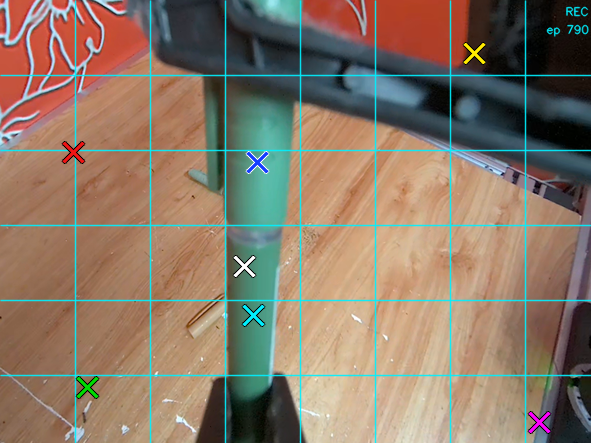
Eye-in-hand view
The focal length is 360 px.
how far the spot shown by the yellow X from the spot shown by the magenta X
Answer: 0.434 m
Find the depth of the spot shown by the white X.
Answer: 0.070 m
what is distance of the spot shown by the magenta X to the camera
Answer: 0.396 m
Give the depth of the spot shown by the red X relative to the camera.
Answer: 0.479 m
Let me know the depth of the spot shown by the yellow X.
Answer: 0.067 m
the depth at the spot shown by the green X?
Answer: 0.341 m
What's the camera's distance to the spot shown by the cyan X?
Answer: 0.075 m
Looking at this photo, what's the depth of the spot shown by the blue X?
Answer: 0.061 m
